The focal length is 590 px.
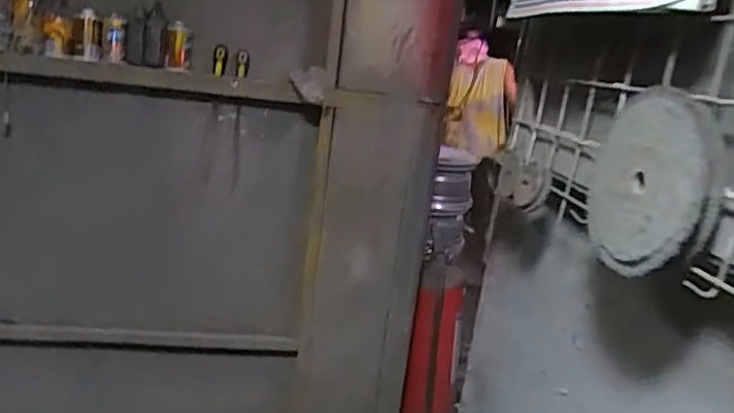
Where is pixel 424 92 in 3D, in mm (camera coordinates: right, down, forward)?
(113, -226, 1156)

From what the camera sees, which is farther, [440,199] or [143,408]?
[440,199]

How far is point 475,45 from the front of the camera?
273.4cm

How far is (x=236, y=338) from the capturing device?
1268 millimetres

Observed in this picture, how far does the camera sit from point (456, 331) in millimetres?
1364

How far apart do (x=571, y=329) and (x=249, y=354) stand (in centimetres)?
86.2

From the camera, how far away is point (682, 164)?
0.379 meters

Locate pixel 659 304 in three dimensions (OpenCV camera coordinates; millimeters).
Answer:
(230, 77, 463)

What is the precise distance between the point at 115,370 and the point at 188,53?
27.21 inches

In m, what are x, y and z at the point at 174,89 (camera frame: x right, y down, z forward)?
(-0.363, -0.222, 1.105)

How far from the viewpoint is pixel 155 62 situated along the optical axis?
111.9cm

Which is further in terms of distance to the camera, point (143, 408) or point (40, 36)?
point (143, 408)

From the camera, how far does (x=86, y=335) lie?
3.955ft

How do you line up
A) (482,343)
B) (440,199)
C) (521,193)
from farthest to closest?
(440,199), (482,343), (521,193)

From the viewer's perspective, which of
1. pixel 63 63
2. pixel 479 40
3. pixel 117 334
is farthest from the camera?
pixel 479 40

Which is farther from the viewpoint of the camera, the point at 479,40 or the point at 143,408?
the point at 479,40

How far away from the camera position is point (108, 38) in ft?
3.496

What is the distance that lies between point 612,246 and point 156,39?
932 mm

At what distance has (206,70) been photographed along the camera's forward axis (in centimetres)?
116.6

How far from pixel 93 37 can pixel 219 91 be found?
0.241 meters

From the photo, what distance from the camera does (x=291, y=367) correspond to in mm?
1304

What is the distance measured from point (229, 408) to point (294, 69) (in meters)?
0.768

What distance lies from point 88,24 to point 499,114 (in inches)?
69.79
